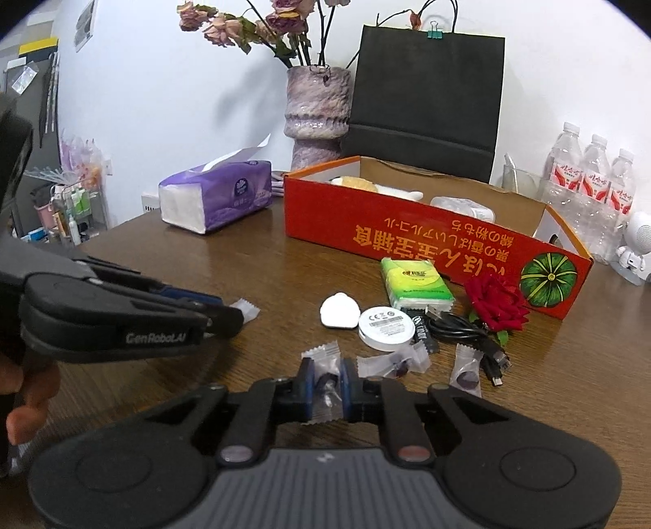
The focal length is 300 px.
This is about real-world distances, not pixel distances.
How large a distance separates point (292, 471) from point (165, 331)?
0.267 feet

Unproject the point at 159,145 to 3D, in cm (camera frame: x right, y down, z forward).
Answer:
(-61.8, -54.6, 89.3)

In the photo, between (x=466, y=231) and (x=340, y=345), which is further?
(x=466, y=231)

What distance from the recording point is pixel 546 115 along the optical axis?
0.371m

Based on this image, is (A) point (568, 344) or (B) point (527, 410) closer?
(B) point (527, 410)

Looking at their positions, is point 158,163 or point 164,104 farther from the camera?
point 158,163

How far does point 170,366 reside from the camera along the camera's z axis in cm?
17.4

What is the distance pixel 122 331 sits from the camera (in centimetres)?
8.7

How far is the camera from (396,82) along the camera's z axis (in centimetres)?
40.2

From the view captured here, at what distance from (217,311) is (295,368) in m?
0.059

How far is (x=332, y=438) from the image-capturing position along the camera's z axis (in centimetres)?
14.2

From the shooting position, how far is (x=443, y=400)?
0.078 metres

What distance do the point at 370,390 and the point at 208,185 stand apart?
30.6 centimetres

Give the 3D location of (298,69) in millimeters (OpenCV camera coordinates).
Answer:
(-52, -405, 438)

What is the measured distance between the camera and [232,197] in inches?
13.98

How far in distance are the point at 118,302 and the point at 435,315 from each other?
195 millimetres

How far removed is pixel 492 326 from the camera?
20.4 cm

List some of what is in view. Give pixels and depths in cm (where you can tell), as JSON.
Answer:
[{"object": "white plug", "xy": [340, 311], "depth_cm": 21.5}, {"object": "open red cardboard box", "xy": [407, 232], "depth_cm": 27.4}, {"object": "black cable", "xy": [468, 332]}, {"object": "green tissue pack", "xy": [415, 283], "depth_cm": 23.5}]
